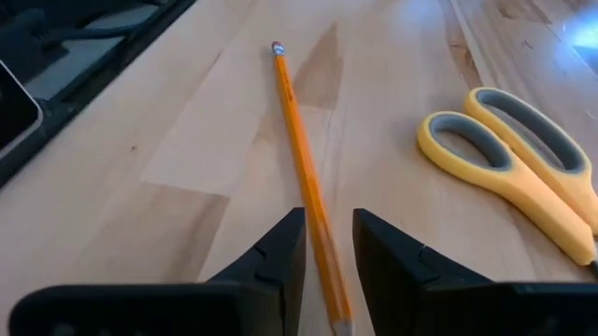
Question: Give me the direct distance from the point at (x=549, y=76) to the point at (x=387, y=155). (Unit: centimetres) Don't use digits.
Answer: Sixteen centimetres

Question: Find the distance between the point at (x=387, y=155) and the camera. (Unit: centimetres) Don't use digits.
Answer: Fifteen centimetres

Question: What's the z-distance of the point at (x=440, y=106) from the camera? (Unit: centimetres) Don't use digits.
Answer: Eighteen centimetres

Question: Could you estimate how far the point at (x=67, y=263) is from the camera? (Unit: centimetres) Don't use digits.
Answer: Eleven centimetres

Question: Is the point at (x=549, y=76) more distant from the camera than 10 centimetres? Write 1 for yes and 0 for no.
Answer: 1

